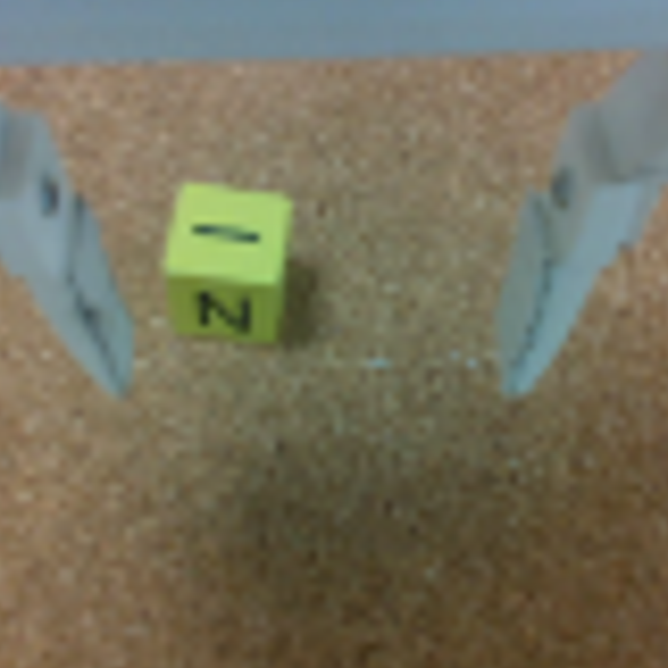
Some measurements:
Operator: Can you tell me which is farther away, the surface at x=413, y=96 or the yellow block at x=221, y=271?
Robot: That would be the surface at x=413, y=96.
Operator: Checking: how far is the surface at x=580, y=480 from my camera right now, in cm?
Robot: Roughly 27.2 centimeters.
Operator: The surface at x=446, y=580 or the surface at x=404, y=329: which one is farther away from the camera?
Robot: the surface at x=404, y=329
Operator: Does the surface at x=179, y=346 or the surface at x=79, y=580 sit farther from the camera?
Robot: That would be the surface at x=179, y=346.
